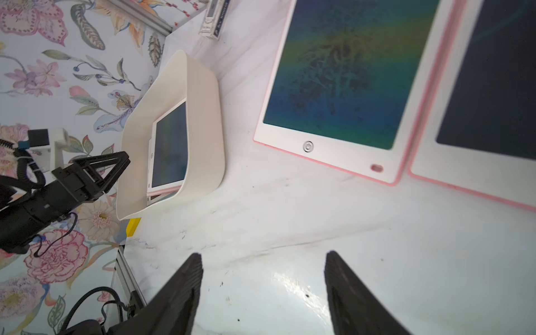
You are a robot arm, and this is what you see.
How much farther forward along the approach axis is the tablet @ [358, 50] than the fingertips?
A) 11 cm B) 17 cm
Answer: B
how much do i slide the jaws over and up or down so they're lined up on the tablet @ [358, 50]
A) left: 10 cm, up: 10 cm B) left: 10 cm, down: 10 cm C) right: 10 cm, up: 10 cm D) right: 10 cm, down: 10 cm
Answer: C
